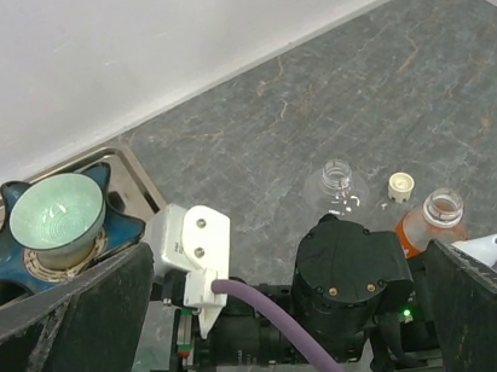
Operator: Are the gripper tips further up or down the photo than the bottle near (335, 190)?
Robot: down
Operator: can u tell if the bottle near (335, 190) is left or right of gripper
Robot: right
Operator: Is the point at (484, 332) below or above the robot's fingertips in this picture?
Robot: below
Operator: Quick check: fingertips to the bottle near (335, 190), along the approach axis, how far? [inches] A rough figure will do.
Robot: 8 in
